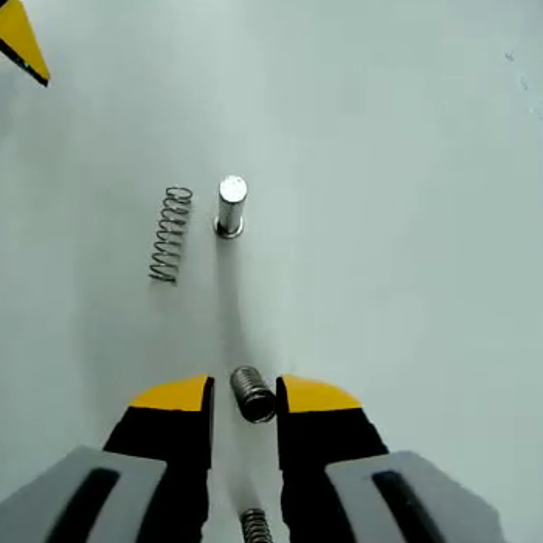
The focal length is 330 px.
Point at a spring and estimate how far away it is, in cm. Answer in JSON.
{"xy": [166, 258], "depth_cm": 17.9}
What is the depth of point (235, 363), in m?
0.169
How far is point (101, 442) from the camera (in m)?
0.147
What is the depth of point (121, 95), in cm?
20.4
